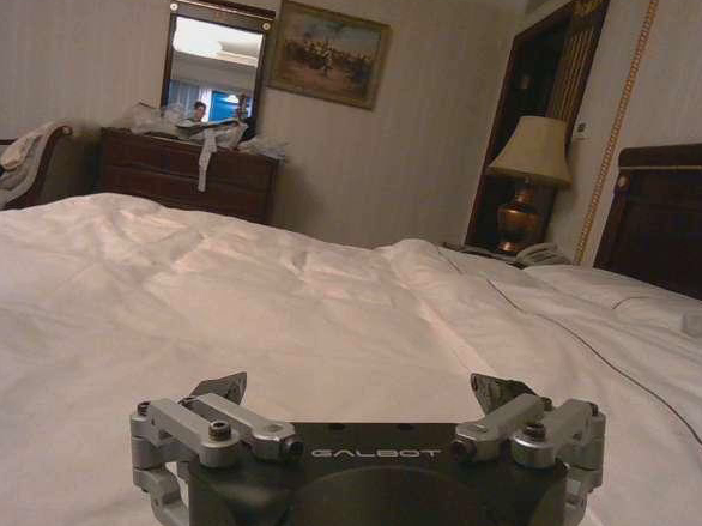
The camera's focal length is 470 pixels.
> camera to the spot at (x=445, y=76) distance pls
1: 3.64 metres
2: 1.91 metres
1: 3.64 metres
> How far does the camera sit from the spot at (x=557, y=70)?
1: 1.92 metres
2: 2.99 metres
2: 2.99 metres
> The spot at (x=388, y=206) nearer to the lens than the spot at (x=683, y=277)?
1: Yes
2: No
2: No
